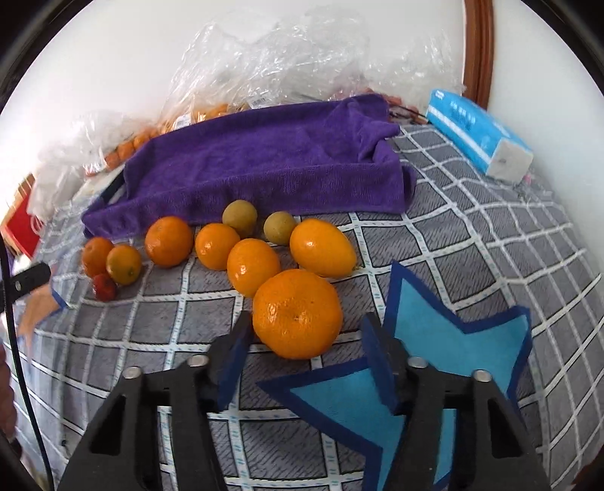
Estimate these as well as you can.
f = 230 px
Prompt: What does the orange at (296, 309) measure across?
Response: 42 mm

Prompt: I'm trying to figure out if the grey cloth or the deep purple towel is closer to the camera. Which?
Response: The grey cloth

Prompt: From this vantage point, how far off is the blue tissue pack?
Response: 174 mm

